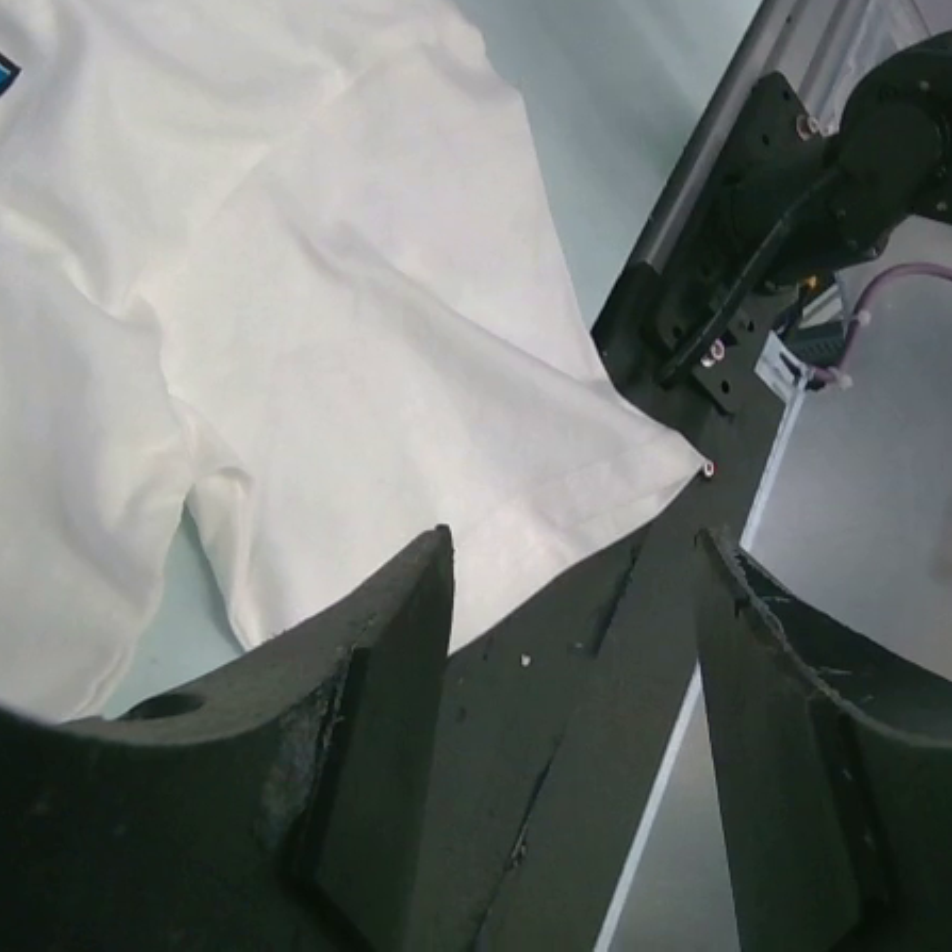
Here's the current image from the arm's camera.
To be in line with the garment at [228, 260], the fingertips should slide 0.106m left.
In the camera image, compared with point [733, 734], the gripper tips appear higher.
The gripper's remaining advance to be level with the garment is 0.126m.
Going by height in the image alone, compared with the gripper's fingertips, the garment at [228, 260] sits higher.
